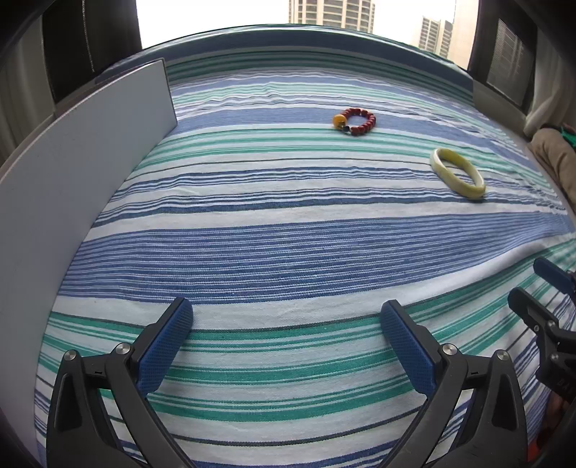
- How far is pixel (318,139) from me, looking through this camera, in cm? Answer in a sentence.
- The range from the camera to pixel (318,139) is 21.4cm.
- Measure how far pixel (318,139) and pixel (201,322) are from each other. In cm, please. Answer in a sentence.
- Pixel (318,139) and pixel (201,322) are 19.9cm apart.
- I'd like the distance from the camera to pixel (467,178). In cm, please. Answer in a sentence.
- The distance from the camera to pixel (467,178) is 19.1cm.
